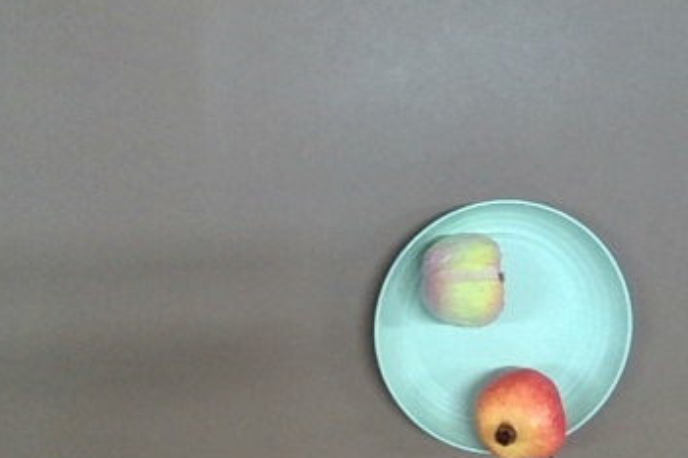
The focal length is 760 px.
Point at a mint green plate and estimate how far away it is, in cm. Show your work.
Location: (567, 321)
Endpoints: (377, 350), (628, 294)
Size in pixels = √((628 - 377)² + (350 - 294)²) = 257 px
Physical size ≈ 22.2 cm
Depth = focal length · physical size / size in pixels = 760 · 22.2 / 257 = 65.6 cm
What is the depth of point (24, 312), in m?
0.662
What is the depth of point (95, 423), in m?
0.673
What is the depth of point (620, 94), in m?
0.657
